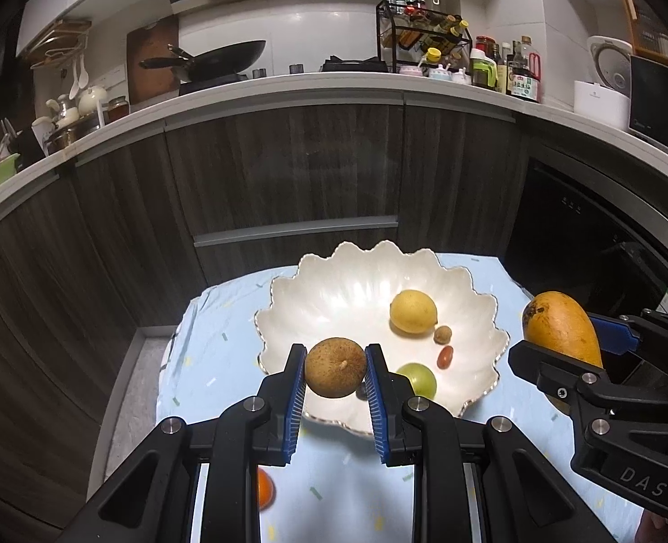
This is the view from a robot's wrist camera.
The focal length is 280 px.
**does point column 442, row 437 exceed 5 inches in distance from the camera**
No.

**At what distance from the camera does point column 221, row 317 appear? In inches, please. Just the number.**
15

**Point column 303, row 490 — depth? In inches, please. Just the number.**
8

**How much distance separates the camera from point column 280, row 70? In inches, please. Just the number.**
36

**what depth is point column 308, row 271 at
In inches, please. Just the number.**
15

**Find the difference in distance from the camera, point column 223, row 156 versus point column 330, row 404. In inches, please. Just the number.**
13

